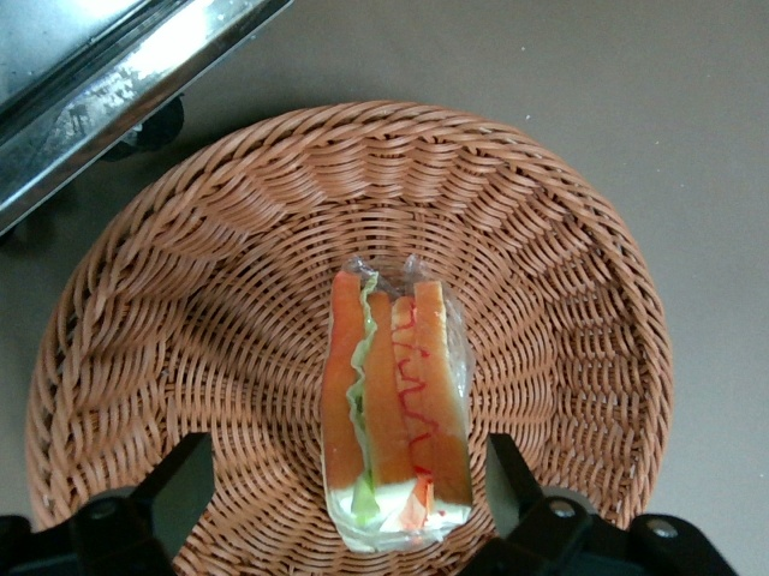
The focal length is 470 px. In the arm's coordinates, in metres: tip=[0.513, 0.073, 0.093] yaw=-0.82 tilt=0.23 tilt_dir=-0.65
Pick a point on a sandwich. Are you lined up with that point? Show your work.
Sandwich: at (397, 408)
Where the gripper would land: (353, 443)
Error right in the picture ≈ 0.014 m
Error up in the picture ≈ 0.015 m
Picture right, in the arm's axes = (cos(yaw), sin(yaw)) = (cos(-0.82), sin(-0.82)) = (0.682, -0.731)
Picture up, in the arm's axes = (-sin(yaw), cos(yaw)) = (0.731, 0.682)
Move = error right · picture right + error up · picture up = 0.014 · (0.682, -0.731) + 0.015 · (0.731, 0.682) = (0.021, 0.000) m
Target = tip + move = (0.513, 0.073) + (0.021, 0.000) = (0.534, 0.073) m
Length of the move = √(0.021² + 0.000²) = 0.021 m
Lined up (within 0.02 m)? 0.021 ≥ 0.02, so no
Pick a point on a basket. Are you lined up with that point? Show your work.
Basket: at (180, 324)
Where the gripper would land: (353, 443)
Error right in the picture ≈ -0.069 m
Error up in the picture ≈ 0.032 m
Picture right, in the arm's axes = (cos(yaw), sin(yaw)) = (cos(-0.82), sin(-0.82)) = (0.682, -0.731)
Picture up, in the arm's axes = (-sin(yaw), cos(yaw)) = (0.731, 0.682)
Move = error right · picture right + error up · picture up = -0.069 · (0.682, -0.731) + 0.032 · (0.731, 0.682) = (-0.024, 0.072) m
Target = tip + move = (0.513, 0.073) + (-0.024, 0.072) = (0.489, 0.145) m
Length of the move = √((-0.024)² + 0.072²) = 0.076 m
Lined up (within 0.02 m)? 0.076 ≥ 0.02, so no
